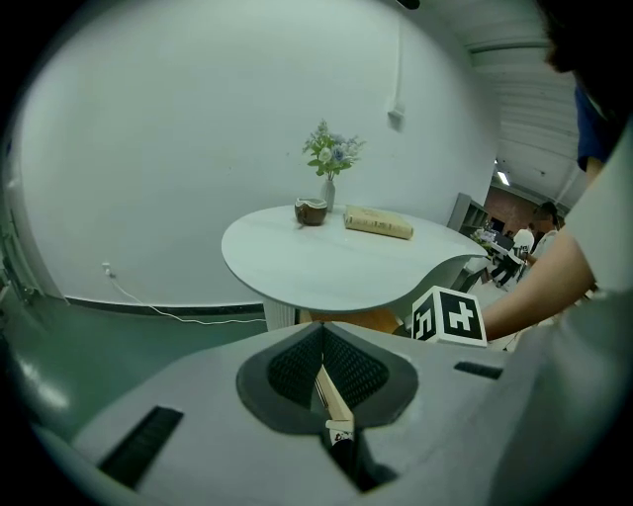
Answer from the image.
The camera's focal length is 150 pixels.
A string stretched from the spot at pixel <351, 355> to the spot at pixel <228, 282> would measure ninety-three centimetres.
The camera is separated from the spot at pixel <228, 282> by eighty-one centimetres.
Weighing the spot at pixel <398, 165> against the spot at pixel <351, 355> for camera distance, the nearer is the spot at pixel <351, 355>.
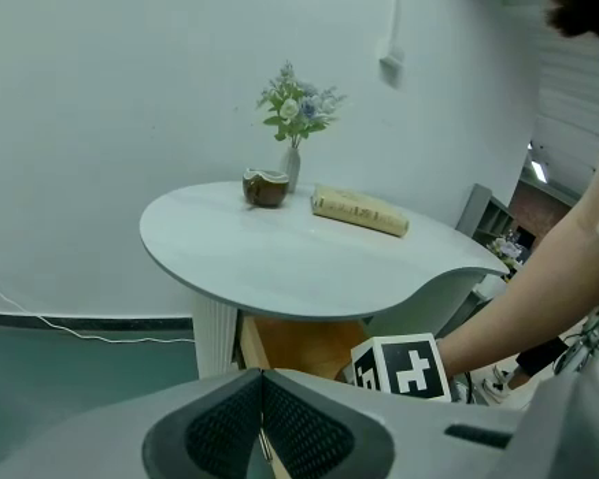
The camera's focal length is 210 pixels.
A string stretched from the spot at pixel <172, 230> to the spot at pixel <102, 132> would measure fifty-four centimetres.
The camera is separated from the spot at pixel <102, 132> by forty-three centimetres.
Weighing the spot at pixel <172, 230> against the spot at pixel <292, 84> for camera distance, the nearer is the spot at pixel <172, 230>.
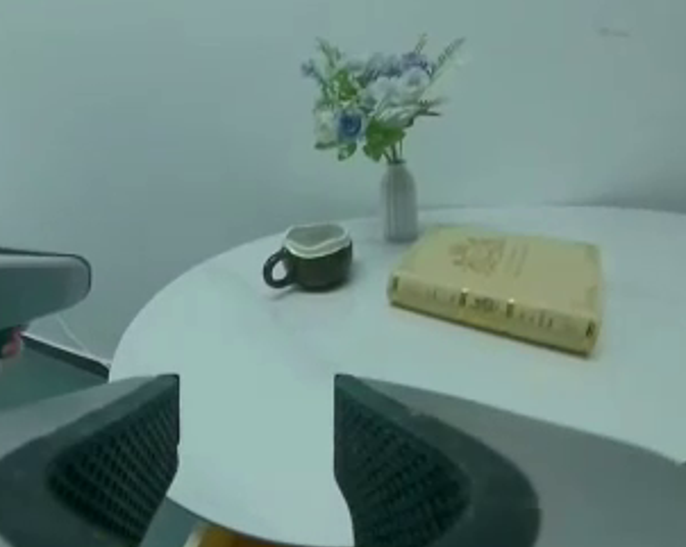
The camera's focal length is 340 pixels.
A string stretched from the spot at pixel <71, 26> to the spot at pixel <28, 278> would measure ninety-eight centimetres.
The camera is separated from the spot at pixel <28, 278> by twelve centimetres.
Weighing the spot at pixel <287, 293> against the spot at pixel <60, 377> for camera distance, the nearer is the spot at pixel <287, 293>.
